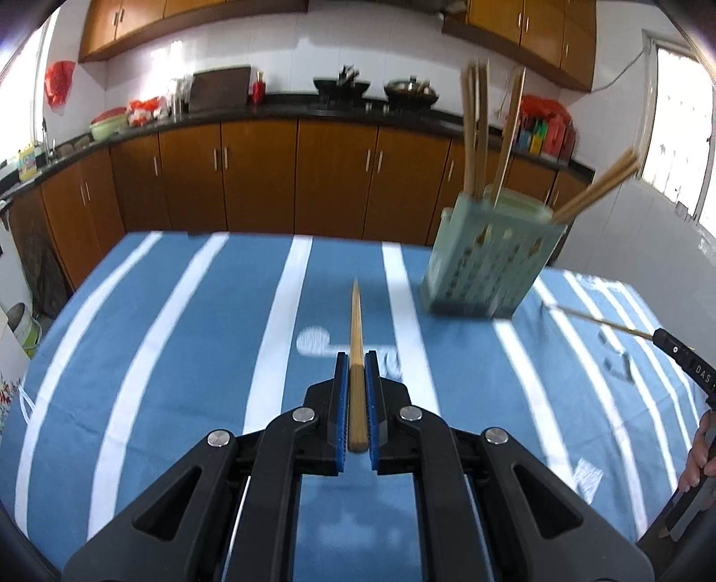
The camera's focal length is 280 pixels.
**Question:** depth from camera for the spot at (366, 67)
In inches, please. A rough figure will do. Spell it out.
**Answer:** Fifty-two inches

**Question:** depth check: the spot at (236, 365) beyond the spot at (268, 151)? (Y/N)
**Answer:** N

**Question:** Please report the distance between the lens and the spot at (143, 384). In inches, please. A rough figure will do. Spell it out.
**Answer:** Seven inches

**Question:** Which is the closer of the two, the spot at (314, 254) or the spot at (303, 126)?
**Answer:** The spot at (314, 254)

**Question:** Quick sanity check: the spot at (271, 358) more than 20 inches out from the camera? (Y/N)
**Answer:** N

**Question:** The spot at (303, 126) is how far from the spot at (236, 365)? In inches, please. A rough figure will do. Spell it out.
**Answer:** Forty-seven inches

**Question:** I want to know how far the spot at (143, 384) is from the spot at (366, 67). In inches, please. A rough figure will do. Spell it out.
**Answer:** Seventy-five inches

